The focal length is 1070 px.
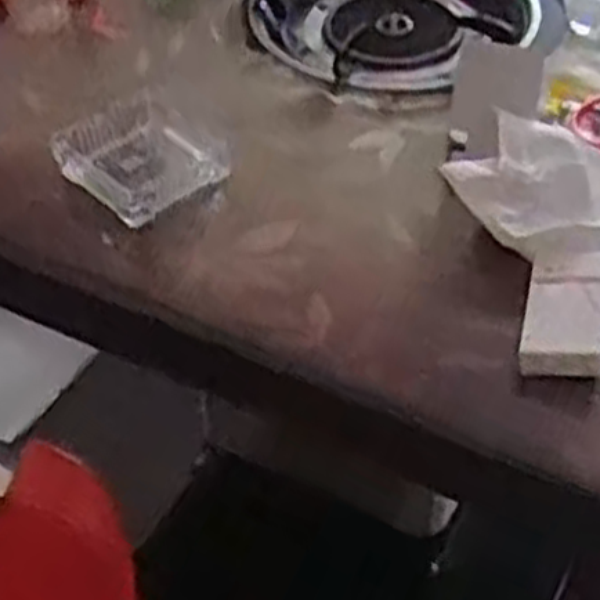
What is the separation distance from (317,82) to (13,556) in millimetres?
462

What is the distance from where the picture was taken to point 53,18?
99.2 centimetres

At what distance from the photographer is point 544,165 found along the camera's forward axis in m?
0.79

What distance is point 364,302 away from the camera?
2.424 ft

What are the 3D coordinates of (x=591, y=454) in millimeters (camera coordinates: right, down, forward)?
(181, 96, 656)

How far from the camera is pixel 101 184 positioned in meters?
0.82

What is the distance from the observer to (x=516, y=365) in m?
0.69

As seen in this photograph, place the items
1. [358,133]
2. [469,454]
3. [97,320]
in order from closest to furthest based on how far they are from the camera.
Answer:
1. [469,454]
2. [97,320]
3. [358,133]

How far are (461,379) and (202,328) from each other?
183mm

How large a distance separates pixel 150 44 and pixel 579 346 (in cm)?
51.1

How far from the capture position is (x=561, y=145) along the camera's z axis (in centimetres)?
81.6

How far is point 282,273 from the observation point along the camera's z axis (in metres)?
0.78

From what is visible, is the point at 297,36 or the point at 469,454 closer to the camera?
the point at 469,454

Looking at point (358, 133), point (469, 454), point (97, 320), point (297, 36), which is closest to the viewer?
point (469, 454)

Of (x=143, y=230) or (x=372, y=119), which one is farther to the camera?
(x=372, y=119)

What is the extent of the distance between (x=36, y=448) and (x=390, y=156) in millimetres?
359

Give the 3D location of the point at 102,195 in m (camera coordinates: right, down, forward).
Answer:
(-0.148, -0.078, 0.819)

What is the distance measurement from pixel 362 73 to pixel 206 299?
34.2cm

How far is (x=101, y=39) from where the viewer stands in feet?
3.30

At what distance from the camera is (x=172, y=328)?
0.75 metres

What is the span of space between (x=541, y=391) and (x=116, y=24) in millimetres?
559

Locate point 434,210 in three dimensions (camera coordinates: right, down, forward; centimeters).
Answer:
(9.6, -6.3, 76.5)

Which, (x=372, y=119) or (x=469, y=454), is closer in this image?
(x=469, y=454)
